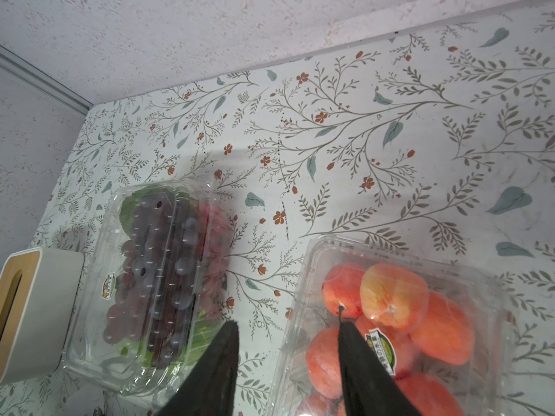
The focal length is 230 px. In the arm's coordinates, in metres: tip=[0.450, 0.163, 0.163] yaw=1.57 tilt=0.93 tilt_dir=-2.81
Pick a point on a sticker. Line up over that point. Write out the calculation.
Sticker: at (377, 340)
Where the gripper would land: (353, 321)
Error right in the picture: about 0.025 m
Error up in the picture: about -0.008 m
Picture right, in the arm's axes = (cos(yaw), sin(yaw)) = (cos(1.57), sin(1.57)) = (0.001, 1.000)
Picture up, in the arm's axes = (-sin(yaw), cos(yaw)) = (-1.000, 0.001)
Move = error right * picture right + error up * picture up = 0.025 * (0.001, 1.000) + (-0.008) * (-1.000, 0.001) = (0.008, 0.025) m
Target = tip + move = (0.450, 0.163) + (0.008, 0.025) = (0.458, 0.188) m
Length of the move = sqrt(0.008^2 + 0.025^2) = 0.026 m
Lined up before the move (within 0.02 m)? 0.026 >= 0.02, so no
